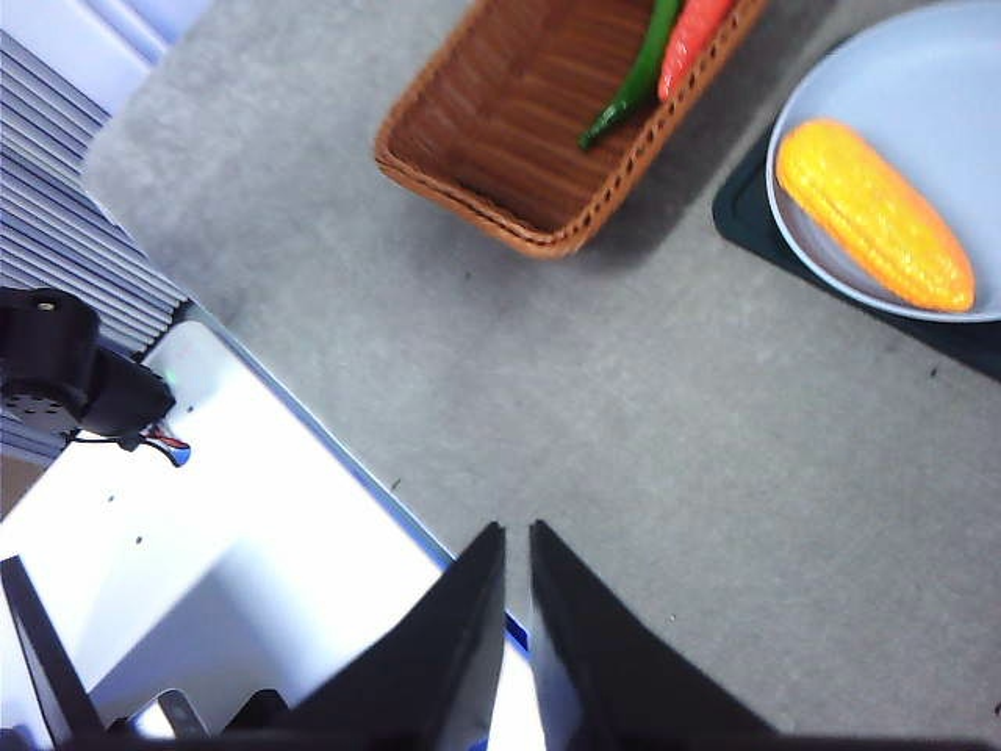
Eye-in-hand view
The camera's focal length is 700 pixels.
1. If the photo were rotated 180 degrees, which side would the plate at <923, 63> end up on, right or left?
left
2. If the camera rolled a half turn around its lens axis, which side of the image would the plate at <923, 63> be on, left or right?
left
